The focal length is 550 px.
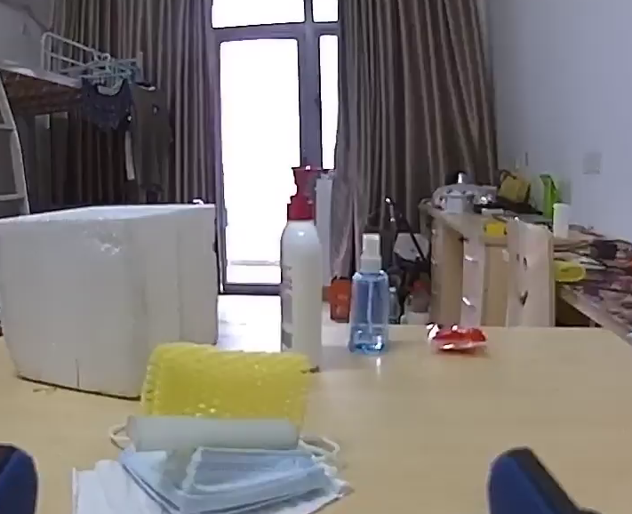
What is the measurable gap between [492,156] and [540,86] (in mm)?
1039

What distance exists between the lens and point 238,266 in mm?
4096

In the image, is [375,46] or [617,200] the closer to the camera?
[617,200]

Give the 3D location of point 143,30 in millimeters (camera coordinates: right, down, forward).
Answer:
(-1259, -1732, 3726)

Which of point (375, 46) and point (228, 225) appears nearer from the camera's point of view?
point (375, 46)

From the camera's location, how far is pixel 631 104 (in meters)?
1.62

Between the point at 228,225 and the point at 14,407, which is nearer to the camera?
the point at 14,407

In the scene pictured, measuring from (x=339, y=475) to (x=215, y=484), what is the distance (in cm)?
9.4

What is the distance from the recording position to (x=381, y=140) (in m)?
3.68

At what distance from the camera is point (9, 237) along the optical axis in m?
0.45

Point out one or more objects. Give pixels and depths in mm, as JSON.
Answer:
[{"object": "wooden table", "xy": [599, 472], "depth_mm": 325}, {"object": "white foam box", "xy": [106, 303], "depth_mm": 435}, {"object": "red snack packet", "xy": [459, 339], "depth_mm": 578}, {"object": "spray bottle", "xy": [368, 299], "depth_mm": 584}, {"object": "lotion pump bottle", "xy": [301, 281], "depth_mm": 518}, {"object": "yellow sponge", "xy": [230, 383], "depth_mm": 318}]

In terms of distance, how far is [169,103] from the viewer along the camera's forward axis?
3.77 meters

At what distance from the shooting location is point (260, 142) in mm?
3971

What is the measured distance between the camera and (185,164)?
3849 millimetres

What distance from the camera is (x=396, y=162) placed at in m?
3.70

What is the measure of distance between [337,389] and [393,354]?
0.383 feet

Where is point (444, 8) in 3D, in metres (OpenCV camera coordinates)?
(0.942, -1.776, 3.547)

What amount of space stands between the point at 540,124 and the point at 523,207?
1.504 ft
